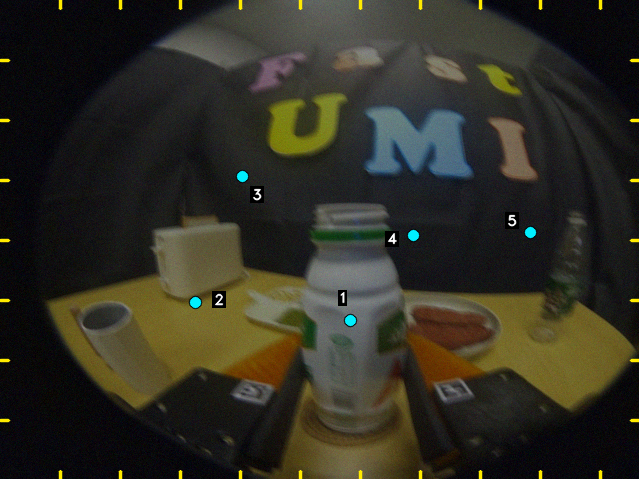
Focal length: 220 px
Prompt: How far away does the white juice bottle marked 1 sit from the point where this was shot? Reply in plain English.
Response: The camera sees the white juice bottle marked 1 at a depth of 8cm.

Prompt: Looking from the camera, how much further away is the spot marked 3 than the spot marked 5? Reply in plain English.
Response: With the spot marked 5 set to zero depth, the spot marked 3 sits at 34cm.

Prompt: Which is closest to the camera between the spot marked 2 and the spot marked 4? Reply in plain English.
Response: In the depth comparison of the spot marked 2 and the spot marked 4, the closer one is the spot marked 2.

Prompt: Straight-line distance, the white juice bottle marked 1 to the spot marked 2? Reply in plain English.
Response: The spot marked 2 lies at a distance from the white juice bottle marked 1 of about 43cm.

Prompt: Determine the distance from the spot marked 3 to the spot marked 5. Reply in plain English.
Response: The distance from the spot marked 3 to the spot marked 5 is 108cm.

